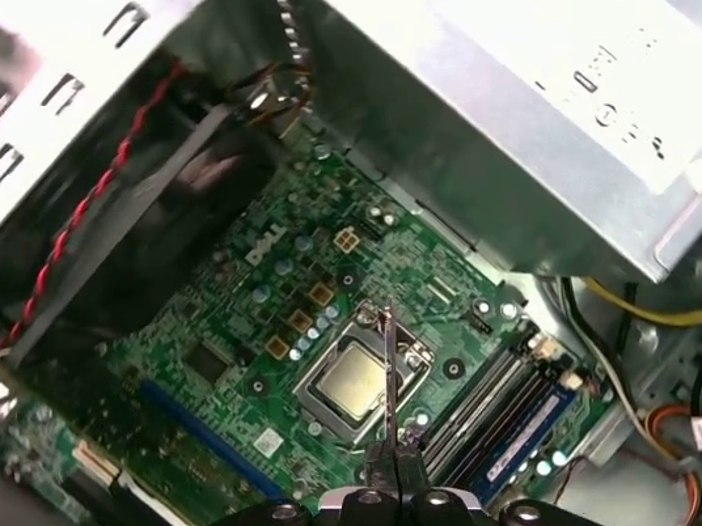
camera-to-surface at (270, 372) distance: 28.0 cm.
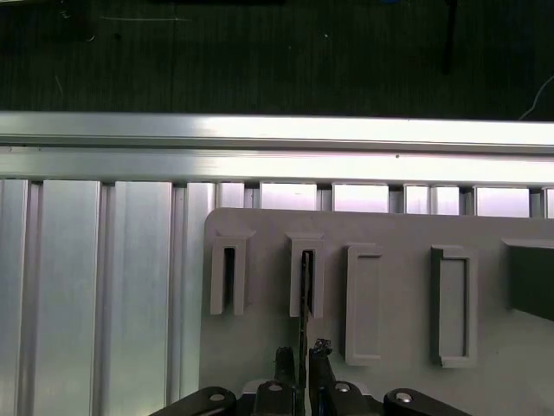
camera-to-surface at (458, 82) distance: 102.1 cm.
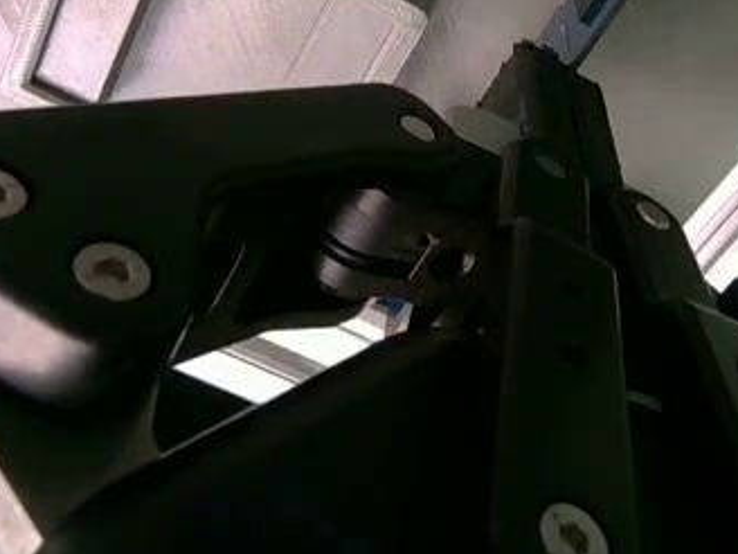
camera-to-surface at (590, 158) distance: 13.1 cm.
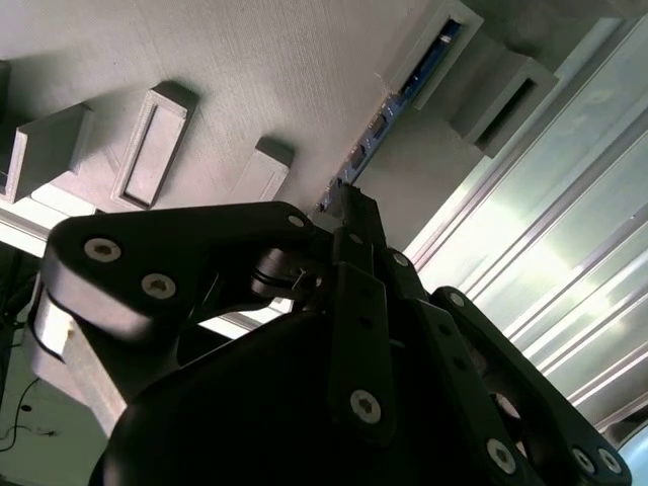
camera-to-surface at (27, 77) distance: 16.9 cm.
